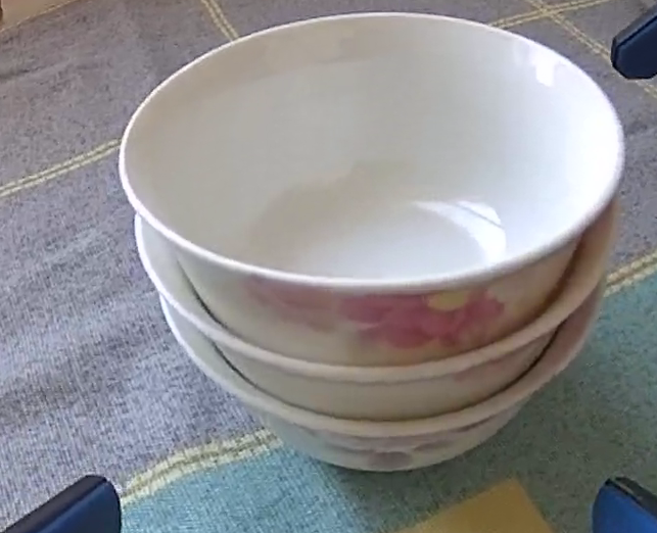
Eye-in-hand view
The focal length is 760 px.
### What distance is the spot at (474, 462) from the camera at? (Unit: cm) Round it.
Approximately 21 cm

### which is nearer, the spot at (585, 457) or the spot at (165, 30)
The spot at (585, 457)

### Compare the depth of the spot at (153, 178) and the spot at (552, 451). Which is farther?
The spot at (552, 451)

### What's the camera depth reading for the spot at (250, 185)? (Unit: cm) Round it.
Approximately 20 cm

### What depth does the camera see the spot at (118, 462) at? (Unit: cm) Round it.
Approximately 22 cm

